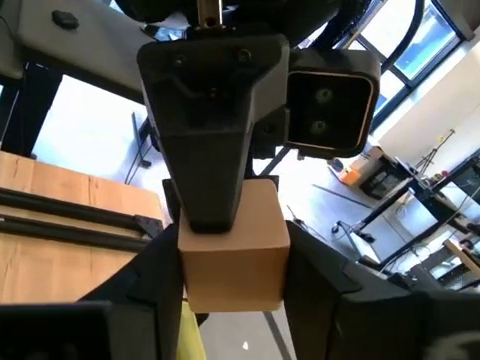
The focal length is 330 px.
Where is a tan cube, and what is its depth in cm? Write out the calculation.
Location: (235, 260)
Edges: (179, 247), (289, 244)
Size in pixels = √((289 - 179)² + (247 - 244)²) = 110 px
Physical size ≈ 3.0 cm
Distance = focal length × physical size / size in pixels = 330 × 3.0 / 110 = 9.0 cm
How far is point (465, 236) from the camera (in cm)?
266.5
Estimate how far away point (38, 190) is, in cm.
57.6
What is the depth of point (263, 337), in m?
1.883
